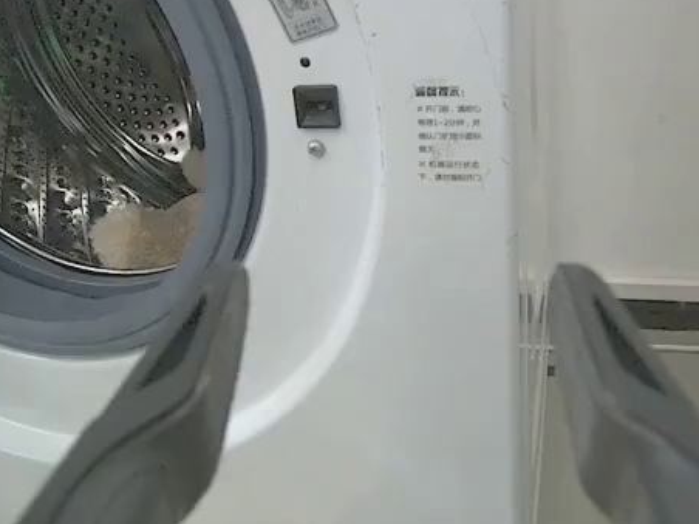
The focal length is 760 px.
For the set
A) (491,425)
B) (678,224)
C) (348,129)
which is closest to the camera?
(348,129)

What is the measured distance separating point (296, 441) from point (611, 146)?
0.571 metres

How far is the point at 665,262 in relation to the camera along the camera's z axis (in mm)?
901

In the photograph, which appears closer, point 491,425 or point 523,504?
point 491,425

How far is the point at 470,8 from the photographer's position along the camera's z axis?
30.8 centimetres

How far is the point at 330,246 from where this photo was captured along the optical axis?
0.404m

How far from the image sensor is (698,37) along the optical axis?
30.45 inches

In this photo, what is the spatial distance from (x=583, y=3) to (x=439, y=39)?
1.805 feet

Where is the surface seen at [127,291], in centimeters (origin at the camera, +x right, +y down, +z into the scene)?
(-15.6, 2.0, 53.7)

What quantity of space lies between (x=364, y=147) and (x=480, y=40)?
82mm

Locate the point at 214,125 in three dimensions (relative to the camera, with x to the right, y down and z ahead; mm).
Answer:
(-69, -69, 384)

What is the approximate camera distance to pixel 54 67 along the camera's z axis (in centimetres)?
53.6

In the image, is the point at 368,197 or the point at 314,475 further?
the point at 314,475

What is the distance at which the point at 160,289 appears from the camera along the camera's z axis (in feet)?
1.483

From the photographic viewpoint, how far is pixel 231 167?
395 millimetres

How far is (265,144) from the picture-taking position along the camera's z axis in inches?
15.52

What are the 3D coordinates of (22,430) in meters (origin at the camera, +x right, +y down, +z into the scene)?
(-0.234, 0.120, 0.549)

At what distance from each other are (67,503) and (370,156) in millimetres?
309

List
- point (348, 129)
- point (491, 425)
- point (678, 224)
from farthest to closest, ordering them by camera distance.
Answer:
point (678, 224) > point (491, 425) > point (348, 129)

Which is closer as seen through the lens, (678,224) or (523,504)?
(523,504)

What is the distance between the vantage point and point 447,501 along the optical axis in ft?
1.470

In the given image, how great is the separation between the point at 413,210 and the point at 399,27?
8.7 cm

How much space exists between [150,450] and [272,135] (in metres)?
0.318
